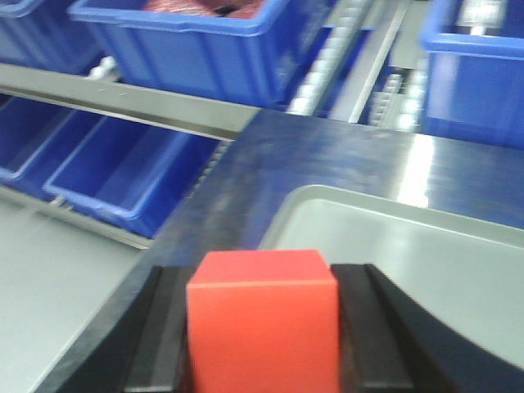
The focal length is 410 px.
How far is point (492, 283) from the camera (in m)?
0.34
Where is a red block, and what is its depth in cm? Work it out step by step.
Pixel: (262, 320)
Edges: (187, 321), (339, 321)
Size in the image = 339 - 187 = 152 px
Real size ≈ 3.5 cm
Depth = focal length × real size / size in the image = 410 × 3.5 / 152 = 9.4 cm
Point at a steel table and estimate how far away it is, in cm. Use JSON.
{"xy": [270, 164], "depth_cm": 49.2}
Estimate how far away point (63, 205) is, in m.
1.29
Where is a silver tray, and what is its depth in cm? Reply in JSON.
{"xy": [426, 262], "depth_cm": 36.5}
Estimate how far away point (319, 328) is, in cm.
9.5
